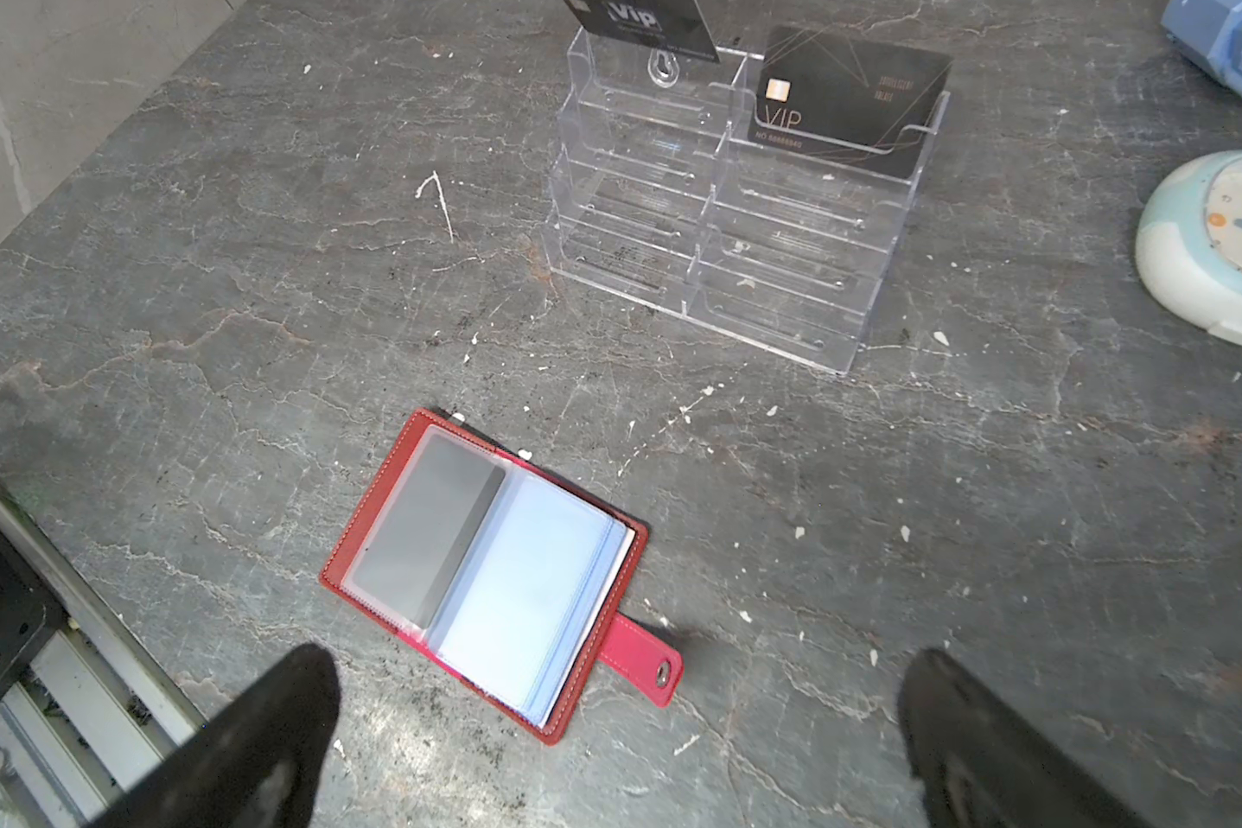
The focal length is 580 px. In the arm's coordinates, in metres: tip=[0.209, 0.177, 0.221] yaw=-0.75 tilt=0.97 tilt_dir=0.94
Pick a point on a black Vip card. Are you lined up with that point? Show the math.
Black Vip card: at (843, 94)
Where the gripper would land, going straight down: (685, 670)
Offset right in the image ~ 0.097 m
Offset up in the image ~ 0.236 m
Image right, in the arm's axes = (cos(yaw), sin(yaw)) = (cos(-0.75), sin(-0.75)) = (0.732, -0.682)
Image up, in the arm's axes = (-sin(yaw), cos(yaw)) = (0.682, 0.732)
Move = offset right * image right + offset up * image up = 0.097 * (0.732, -0.682) + 0.236 * (0.682, 0.732) = (0.232, 0.107) m
Goal = tip + move = (0.209, 0.177) + (0.232, 0.107) = (0.441, 0.284) m
Distance to move = sqrt(0.232**2 + 0.107**2) = 0.255 m
Lined up (within 0.02 m)? 0.255 >= 0.02, so no
